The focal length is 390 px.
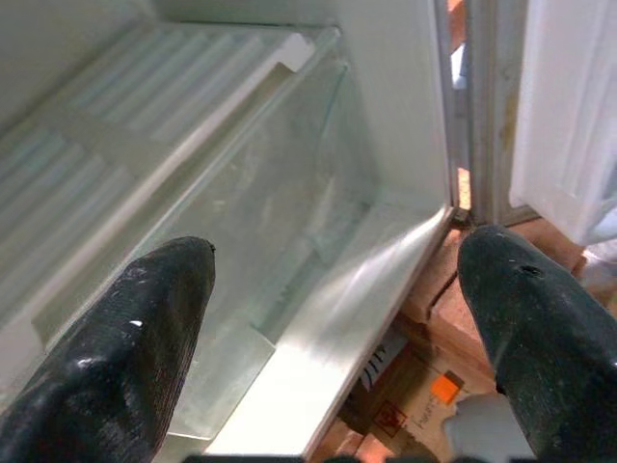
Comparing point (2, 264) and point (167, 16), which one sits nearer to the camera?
point (2, 264)

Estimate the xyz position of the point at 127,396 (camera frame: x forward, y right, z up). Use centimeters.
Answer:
(6.1, -2.9, -2.5)

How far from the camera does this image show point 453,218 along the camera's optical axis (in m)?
0.488

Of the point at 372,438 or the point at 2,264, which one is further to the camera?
the point at 372,438

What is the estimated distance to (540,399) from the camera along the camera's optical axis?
0.232 ft

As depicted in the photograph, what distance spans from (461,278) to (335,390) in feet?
1.093

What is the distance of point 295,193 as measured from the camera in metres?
0.397

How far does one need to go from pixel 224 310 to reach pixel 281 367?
104mm

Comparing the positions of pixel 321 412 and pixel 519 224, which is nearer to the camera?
pixel 321 412

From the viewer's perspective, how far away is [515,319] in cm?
7.5

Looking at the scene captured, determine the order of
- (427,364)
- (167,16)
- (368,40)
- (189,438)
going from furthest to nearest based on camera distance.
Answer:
(427,364) > (167,16) > (189,438) > (368,40)

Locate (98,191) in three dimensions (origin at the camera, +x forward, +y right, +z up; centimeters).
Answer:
(27.6, -15.0, 2.9)

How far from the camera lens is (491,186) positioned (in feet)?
1.330

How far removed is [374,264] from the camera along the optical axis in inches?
18.24

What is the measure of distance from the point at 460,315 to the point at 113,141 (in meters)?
0.396

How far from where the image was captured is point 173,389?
3.09 inches

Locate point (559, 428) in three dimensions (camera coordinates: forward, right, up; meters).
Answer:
(0.066, 0.042, -0.033)

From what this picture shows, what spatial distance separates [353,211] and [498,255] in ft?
1.358

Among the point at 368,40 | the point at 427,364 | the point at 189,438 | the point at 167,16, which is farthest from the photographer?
the point at 427,364

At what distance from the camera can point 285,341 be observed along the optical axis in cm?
44.4

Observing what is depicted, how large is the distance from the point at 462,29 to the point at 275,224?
23.0 cm

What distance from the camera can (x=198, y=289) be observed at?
0.292ft

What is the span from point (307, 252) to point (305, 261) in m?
0.012
